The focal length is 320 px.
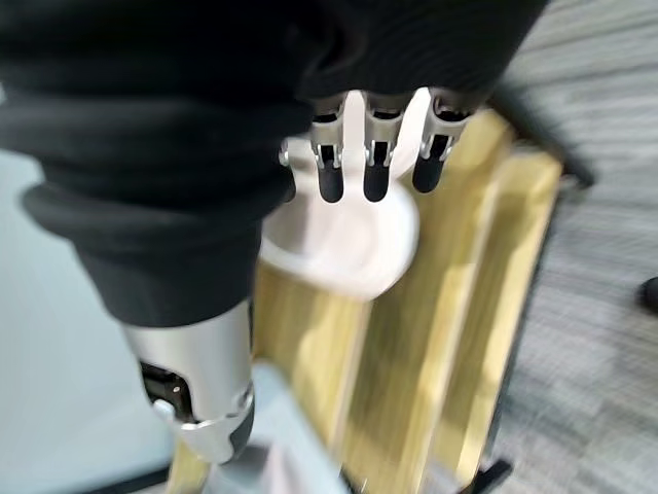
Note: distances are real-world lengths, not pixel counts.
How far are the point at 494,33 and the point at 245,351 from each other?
80 millimetres

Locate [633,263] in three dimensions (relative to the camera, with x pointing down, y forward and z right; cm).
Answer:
(0.2, 47.2, 46.8)

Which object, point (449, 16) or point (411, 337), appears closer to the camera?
point (449, 16)

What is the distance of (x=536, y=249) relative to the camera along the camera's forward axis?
19.80 inches

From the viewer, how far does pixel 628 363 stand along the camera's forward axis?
0.470 m

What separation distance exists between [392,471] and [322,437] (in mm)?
183

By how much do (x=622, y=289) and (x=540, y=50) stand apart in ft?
1.421

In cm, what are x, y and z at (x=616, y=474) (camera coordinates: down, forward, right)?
(31.5, 46.8, 44.6)

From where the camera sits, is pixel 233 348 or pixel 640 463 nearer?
pixel 233 348

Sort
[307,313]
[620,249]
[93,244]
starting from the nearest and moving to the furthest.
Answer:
1. [93,244]
2. [307,313]
3. [620,249]

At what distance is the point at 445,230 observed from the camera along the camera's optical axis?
0.404 metres

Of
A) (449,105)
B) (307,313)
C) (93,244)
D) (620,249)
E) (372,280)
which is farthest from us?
(620,249)

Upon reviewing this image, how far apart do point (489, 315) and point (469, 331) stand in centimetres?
4.4

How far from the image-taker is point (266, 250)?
329mm

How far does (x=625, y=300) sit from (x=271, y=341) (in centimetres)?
52.2

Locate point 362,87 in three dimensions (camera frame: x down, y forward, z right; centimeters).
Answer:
(-3.8, 7.1, 1.0)

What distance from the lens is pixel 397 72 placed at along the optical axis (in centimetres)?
6.6

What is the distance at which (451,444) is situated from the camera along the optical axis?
55.8 cm

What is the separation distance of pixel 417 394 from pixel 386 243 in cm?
26.6

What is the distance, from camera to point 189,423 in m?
0.066

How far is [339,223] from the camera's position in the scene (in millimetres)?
291

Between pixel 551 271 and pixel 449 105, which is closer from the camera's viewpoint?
pixel 449 105

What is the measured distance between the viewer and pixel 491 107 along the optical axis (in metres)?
0.327
